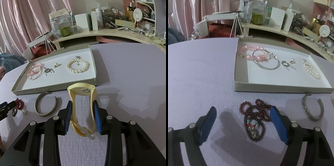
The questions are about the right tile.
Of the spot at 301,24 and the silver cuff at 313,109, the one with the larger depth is the spot at 301,24.
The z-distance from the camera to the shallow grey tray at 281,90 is 155 mm.
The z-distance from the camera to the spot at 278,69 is 211 mm.
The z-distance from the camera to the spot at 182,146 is 74 mm.
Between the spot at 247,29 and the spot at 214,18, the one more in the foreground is the spot at 214,18.
